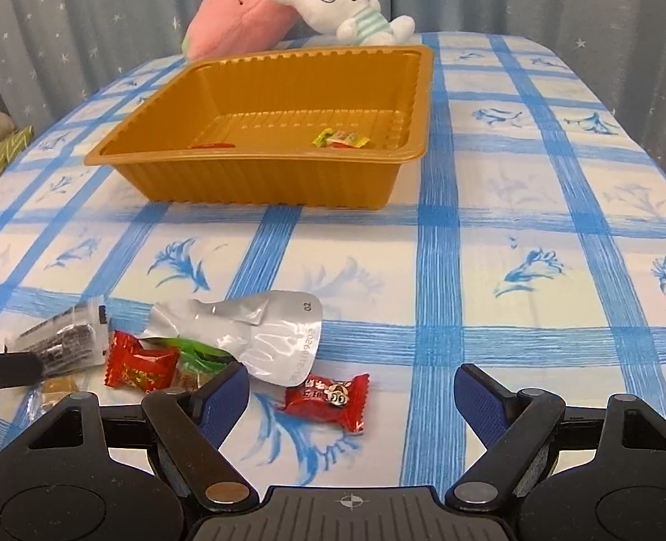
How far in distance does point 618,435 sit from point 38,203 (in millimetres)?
519

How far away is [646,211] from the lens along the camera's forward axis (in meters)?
0.268

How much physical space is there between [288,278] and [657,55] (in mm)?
942

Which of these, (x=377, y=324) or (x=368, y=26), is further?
(x=368, y=26)

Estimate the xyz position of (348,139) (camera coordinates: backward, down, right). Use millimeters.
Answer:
(-352, -113, 13)

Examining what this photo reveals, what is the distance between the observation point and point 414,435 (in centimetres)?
18.1

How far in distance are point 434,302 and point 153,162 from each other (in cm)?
21.6

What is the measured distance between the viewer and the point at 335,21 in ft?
1.558

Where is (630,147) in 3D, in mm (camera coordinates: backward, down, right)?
(-333, -124, 295)

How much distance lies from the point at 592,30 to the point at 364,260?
0.747m

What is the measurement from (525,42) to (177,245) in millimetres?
663

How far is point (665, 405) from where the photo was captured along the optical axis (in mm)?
161

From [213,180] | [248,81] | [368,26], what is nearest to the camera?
[213,180]

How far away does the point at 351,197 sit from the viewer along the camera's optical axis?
29.4 centimetres

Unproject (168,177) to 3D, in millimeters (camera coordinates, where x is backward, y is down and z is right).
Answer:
(-307, -72, -128)

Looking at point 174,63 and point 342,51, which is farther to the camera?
point 174,63

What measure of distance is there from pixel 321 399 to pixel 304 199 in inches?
6.56

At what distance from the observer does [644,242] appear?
24.5cm

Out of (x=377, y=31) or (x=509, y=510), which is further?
(x=377, y=31)

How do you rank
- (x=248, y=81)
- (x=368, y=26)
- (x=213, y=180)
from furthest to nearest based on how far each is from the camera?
1. (x=368, y=26)
2. (x=248, y=81)
3. (x=213, y=180)

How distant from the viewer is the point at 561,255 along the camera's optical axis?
248 mm

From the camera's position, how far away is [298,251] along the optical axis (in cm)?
28.0

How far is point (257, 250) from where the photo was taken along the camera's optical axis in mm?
286
